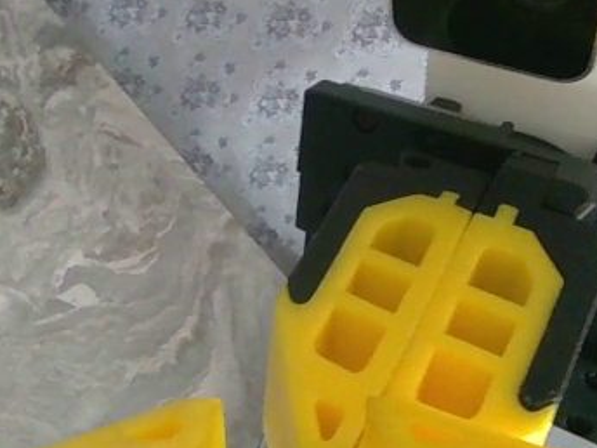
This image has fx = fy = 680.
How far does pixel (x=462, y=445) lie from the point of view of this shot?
About 0.078 meters
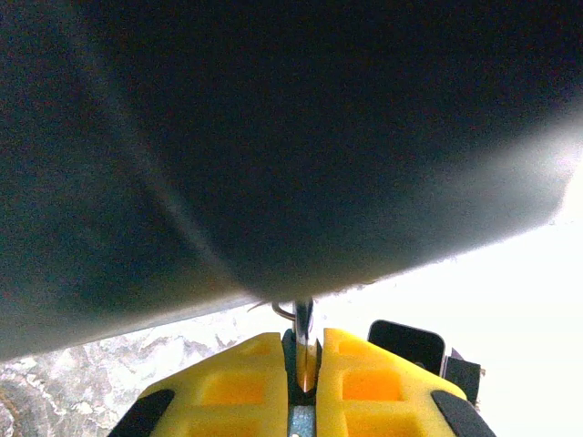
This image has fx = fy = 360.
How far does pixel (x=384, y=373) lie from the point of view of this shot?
About 0.069 meters
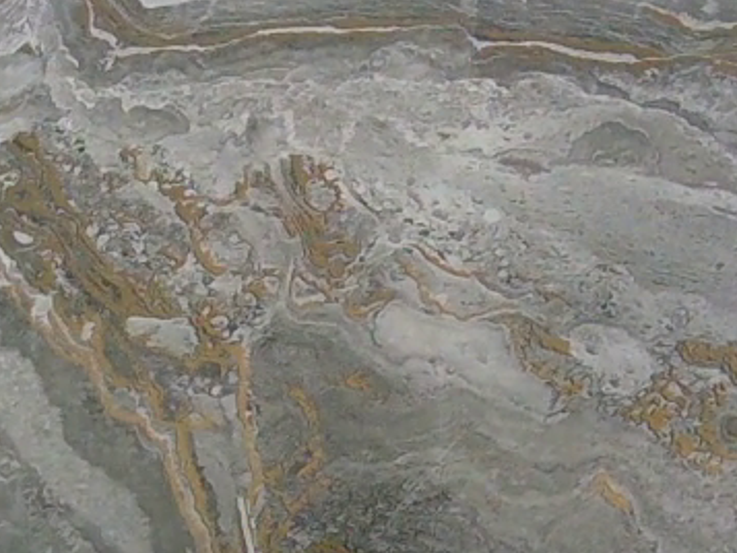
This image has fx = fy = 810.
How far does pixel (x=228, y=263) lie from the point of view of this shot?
About 0.176 meters
